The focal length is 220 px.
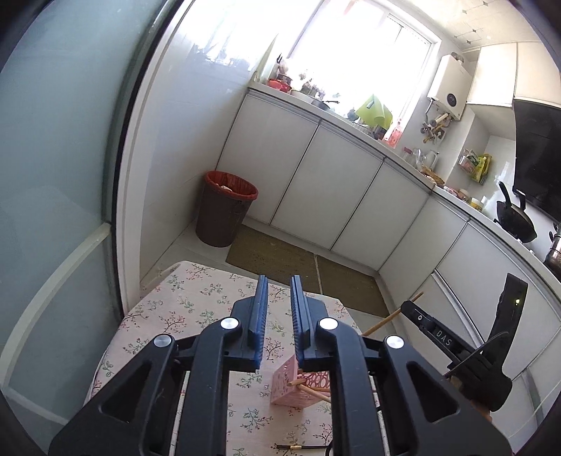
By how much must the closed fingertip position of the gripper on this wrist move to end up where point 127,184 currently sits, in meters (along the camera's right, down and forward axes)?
(-0.191, -0.091, 0.087)

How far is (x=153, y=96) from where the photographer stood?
179 mm

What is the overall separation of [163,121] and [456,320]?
1232 mm

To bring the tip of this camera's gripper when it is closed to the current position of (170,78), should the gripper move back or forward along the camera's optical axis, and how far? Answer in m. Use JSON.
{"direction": "forward", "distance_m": 0.059}

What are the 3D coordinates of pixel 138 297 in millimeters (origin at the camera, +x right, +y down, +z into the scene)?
(-305, 145, 375)

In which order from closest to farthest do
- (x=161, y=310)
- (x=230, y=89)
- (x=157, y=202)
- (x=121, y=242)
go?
1. (x=121, y=242)
2. (x=161, y=310)
3. (x=157, y=202)
4. (x=230, y=89)

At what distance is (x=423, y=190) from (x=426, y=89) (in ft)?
3.333

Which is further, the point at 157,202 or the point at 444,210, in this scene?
the point at 444,210

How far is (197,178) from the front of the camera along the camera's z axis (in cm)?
87.8

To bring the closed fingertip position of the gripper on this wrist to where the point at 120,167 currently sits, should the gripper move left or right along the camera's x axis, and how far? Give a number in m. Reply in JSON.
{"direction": "left", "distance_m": 0.181}

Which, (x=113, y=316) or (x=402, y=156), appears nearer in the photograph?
(x=113, y=316)

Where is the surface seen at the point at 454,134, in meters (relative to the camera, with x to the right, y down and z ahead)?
(1.442, -0.788, 1.230)

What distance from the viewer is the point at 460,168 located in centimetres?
119.4

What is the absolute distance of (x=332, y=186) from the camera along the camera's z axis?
1.121 m

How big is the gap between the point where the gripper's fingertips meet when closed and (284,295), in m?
0.421

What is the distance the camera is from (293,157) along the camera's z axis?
1.060 meters

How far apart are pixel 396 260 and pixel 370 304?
335 mm

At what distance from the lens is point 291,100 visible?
917mm

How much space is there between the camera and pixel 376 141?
3.239 feet

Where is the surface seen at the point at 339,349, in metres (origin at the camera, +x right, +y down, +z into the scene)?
(0.020, 0.041, 0.064)

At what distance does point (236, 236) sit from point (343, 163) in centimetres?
68.8

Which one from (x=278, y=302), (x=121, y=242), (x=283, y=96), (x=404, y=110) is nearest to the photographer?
(x=121, y=242)

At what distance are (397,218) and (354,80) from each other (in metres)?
1.145

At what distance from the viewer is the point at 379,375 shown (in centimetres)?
6.1

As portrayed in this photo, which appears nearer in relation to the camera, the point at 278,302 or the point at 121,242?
the point at 121,242

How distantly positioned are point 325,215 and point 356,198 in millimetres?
198

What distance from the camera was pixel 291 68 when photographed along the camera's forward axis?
128.2 centimetres
